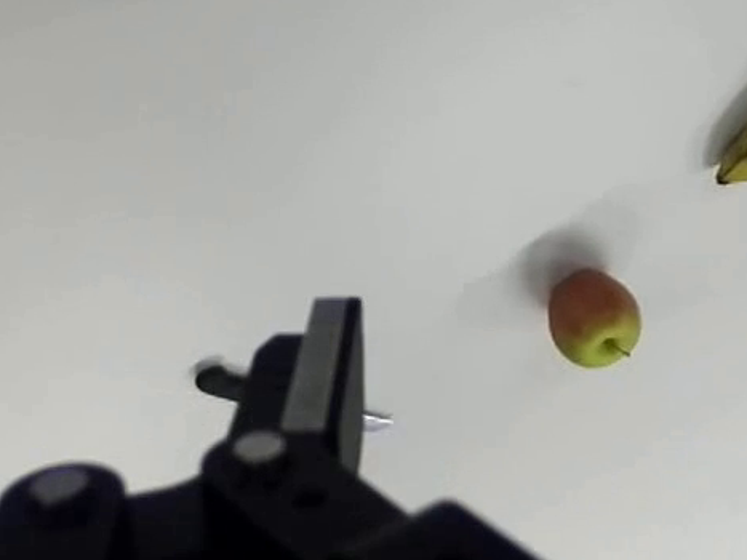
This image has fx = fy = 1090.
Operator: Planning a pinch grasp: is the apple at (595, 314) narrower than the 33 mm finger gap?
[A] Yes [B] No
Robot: [B] No
